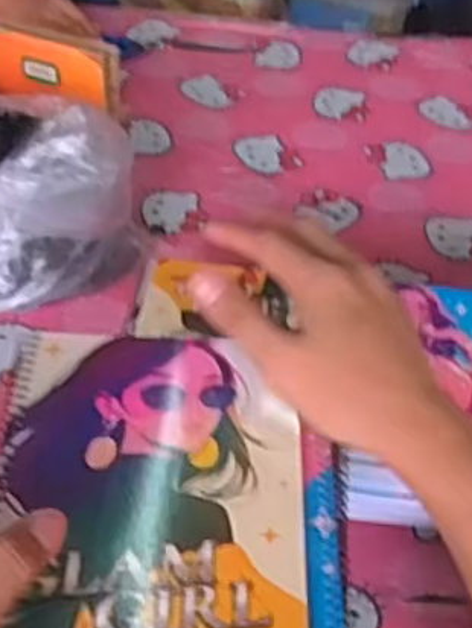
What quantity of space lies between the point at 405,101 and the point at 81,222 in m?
0.61

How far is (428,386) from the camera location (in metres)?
0.41

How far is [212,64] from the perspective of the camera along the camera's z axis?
4.363 feet

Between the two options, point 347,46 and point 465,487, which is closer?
point 465,487

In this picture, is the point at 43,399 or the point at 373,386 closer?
the point at 373,386

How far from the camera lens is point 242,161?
1.13m

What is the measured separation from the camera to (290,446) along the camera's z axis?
45.6cm

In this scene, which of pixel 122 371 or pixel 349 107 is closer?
pixel 122 371

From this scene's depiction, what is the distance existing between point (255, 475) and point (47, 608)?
4.53 inches

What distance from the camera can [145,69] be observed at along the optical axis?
4.307 feet

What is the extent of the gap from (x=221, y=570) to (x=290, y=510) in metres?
0.05

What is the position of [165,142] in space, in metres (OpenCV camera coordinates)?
(-0.089, -0.215, 1.165)

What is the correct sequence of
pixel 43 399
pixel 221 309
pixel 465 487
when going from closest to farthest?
pixel 465 487, pixel 221 309, pixel 43 399

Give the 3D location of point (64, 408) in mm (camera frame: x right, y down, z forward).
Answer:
(-87, 48, 472)

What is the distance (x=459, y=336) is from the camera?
2.604 ft

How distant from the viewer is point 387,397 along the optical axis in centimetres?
40.5

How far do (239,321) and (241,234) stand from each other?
0.05 m

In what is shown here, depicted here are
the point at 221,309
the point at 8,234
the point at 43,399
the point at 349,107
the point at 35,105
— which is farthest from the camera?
the point at 349,107

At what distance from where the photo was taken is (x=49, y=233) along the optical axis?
865 mm

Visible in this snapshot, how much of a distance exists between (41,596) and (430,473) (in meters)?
0.17

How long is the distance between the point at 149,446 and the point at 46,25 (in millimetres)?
1032

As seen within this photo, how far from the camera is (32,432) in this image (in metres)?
0.46

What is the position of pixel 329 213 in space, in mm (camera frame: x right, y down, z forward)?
(109, -116, 1074)
